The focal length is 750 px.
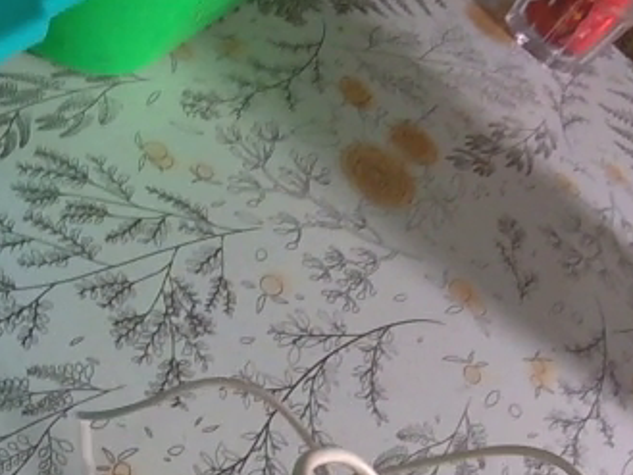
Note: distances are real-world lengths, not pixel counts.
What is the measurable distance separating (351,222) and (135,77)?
0.107 m

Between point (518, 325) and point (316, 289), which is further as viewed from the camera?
point (518, 325)

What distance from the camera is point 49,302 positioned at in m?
0.228

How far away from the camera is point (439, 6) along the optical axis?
1.614ft

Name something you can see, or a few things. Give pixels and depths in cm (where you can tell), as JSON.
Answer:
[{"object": "desk", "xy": [481, 220], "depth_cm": 36.8}, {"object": "cream cable", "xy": [501, 447]}]

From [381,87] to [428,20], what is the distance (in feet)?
0.320

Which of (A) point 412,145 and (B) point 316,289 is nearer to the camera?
(B) point 316,289

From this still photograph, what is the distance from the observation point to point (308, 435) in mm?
239

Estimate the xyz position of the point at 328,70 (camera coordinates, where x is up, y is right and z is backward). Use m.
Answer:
(0.083, 0.005, -0.383)

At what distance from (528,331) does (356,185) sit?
10.0 cm

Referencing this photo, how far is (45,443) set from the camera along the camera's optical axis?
20.0cm

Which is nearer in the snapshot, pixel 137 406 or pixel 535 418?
pixel 137 406

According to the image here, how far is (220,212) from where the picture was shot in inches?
11.28

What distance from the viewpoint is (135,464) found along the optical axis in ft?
0.685

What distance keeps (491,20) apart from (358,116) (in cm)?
19.6

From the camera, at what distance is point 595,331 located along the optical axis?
1.172 feet

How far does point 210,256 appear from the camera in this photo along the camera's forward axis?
0.889ft

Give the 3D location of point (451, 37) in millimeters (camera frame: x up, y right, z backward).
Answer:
(122, 82, -473)
